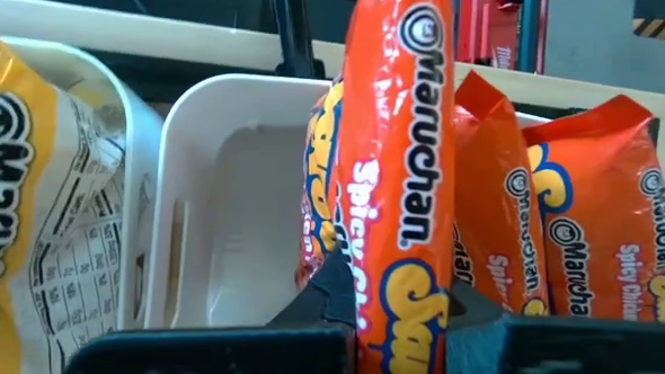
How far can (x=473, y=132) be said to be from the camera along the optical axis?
0.400 ft

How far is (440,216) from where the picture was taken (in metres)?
0.06

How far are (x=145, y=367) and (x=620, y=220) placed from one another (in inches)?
6.63

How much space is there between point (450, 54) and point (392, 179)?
0.96 inches

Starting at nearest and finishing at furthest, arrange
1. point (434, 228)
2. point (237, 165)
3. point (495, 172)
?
point (434, 228) → point (495, 172) → point (237, 165)

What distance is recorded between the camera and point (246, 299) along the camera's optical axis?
9.88 inches

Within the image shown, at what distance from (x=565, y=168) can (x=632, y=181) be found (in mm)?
26

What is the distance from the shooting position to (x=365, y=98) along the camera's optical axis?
65 mm

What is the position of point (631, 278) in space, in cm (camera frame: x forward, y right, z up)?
(14.2, 12.0, -3.7)

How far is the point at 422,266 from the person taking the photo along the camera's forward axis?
59 millimetres

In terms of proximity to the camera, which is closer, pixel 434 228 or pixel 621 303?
pixel 434 228

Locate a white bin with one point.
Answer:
(214, 189)

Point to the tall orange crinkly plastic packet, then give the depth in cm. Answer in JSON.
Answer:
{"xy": [406, 156], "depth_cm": 6.0}

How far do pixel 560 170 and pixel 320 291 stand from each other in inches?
4.87

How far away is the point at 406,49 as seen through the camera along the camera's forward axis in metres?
0.06

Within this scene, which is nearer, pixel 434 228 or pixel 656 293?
pixel 434 228

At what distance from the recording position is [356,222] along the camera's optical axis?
0.06 meters

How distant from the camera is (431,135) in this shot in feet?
0.20

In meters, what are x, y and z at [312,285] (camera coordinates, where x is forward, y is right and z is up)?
(0.073, -0.004, -0.020)
